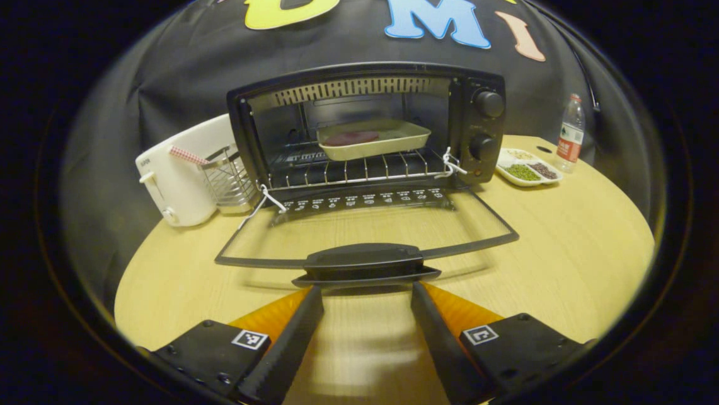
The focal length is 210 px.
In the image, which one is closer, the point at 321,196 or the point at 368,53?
the point at 321,196

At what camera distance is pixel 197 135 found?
246 millimetres

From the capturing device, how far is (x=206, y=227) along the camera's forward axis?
0.949 ft

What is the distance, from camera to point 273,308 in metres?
0.105

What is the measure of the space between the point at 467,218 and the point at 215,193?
1.325 ft

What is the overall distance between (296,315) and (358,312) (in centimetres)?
7.2

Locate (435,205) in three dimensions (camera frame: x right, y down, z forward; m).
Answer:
(0.108, 0.006, 0.273)

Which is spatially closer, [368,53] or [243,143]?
[243,143]

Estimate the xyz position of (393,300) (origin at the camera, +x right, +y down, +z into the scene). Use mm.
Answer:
(30, 100, 159)

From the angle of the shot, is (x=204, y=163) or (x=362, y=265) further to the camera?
(x=204, y=163)

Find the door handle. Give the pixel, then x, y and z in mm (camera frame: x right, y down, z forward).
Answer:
[365,262], at (5, 52, 146)

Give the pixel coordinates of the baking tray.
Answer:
(373,139)

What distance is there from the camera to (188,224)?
27.8 centimetres

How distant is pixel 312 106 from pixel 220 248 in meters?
0.417

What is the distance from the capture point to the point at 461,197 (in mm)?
278

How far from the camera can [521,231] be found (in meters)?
0.200

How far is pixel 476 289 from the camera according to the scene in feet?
0.506

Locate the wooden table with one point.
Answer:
(575, 263)

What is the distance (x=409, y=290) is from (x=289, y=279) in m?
0.124

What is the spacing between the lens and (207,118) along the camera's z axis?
1.430 feet
